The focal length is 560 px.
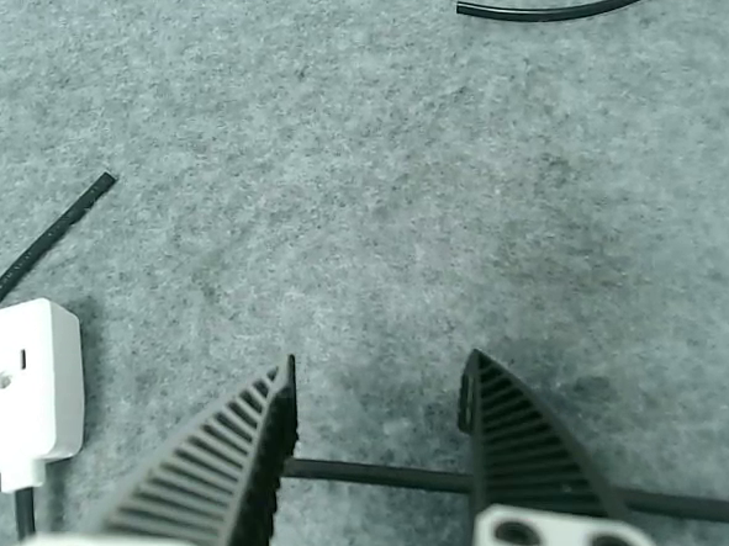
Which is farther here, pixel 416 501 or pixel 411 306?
pixel 411 306

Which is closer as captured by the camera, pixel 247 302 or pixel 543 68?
pixel 247 302

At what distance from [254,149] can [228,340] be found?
0.08 metres

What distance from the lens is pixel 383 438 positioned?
0.17 meters

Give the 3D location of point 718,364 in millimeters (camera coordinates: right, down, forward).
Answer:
(103, 27, 164)

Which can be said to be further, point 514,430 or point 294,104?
point 294,104

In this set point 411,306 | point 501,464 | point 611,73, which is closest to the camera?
point 501,464

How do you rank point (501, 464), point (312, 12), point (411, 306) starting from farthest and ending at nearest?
point (312, 12)
point (411, 306)
point (501, 464)

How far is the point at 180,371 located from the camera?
180mm

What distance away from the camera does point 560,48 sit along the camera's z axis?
0.22m

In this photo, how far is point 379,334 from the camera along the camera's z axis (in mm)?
178

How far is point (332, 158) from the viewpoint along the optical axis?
209 mm

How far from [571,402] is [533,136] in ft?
0.32

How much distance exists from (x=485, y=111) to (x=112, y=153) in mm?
147

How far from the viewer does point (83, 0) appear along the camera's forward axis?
10.30 inches

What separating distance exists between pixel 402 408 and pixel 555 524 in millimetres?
96

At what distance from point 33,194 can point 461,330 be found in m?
0.17

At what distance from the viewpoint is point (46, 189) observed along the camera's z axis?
8.55 inches

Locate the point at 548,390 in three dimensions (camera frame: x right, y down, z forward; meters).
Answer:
(0.054, 0.035, 0.166)

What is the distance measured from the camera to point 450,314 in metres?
0.18

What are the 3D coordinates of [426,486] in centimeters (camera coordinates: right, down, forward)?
(1.7, 6.0, 15.7)

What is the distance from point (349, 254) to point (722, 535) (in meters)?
0.13

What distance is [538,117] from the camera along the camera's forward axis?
20.7cm
